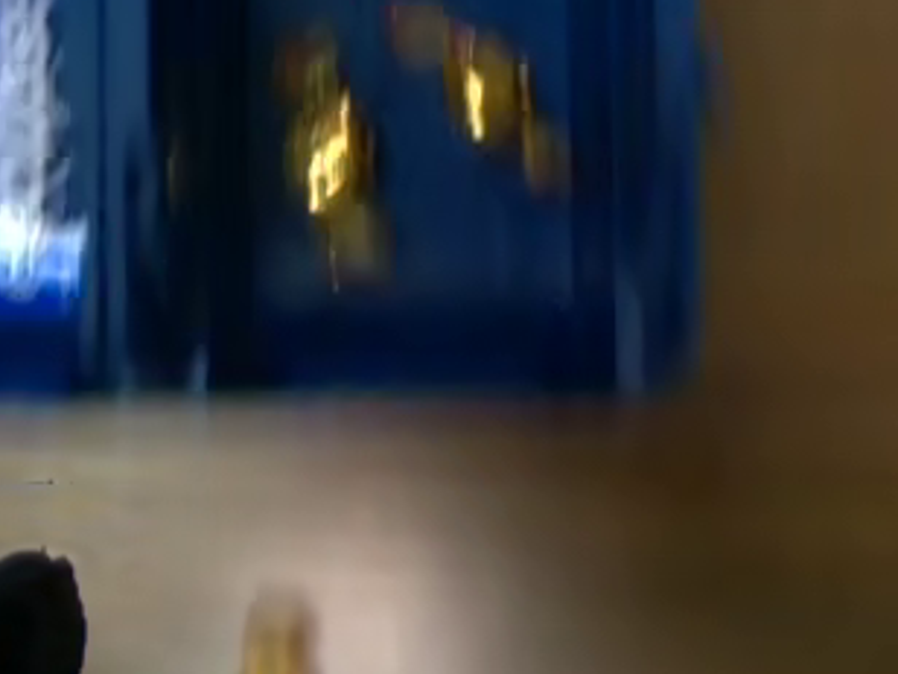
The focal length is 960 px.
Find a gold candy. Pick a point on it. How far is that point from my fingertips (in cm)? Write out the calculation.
Where the fingertips would meet: pixel (534, 565), depth ≈ 9.9 cm
Gold candy: pixel (441, 45), depth ≈ 24.1 cm
Ahead = object depth - fingertip depth = 24.1 - 9.9 = 14.2 cm
Right of the fingertips ≈ -2.3 cm
Down from the fingertips ≈ -8.8 cm
Distance = √(ahead² + right² + down²) = √(14.2² + (-2.3)² + (-8.8)²) = 16.9 cm
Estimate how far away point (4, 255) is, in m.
0.204
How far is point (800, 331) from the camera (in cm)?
25.6
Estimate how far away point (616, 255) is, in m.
0.198
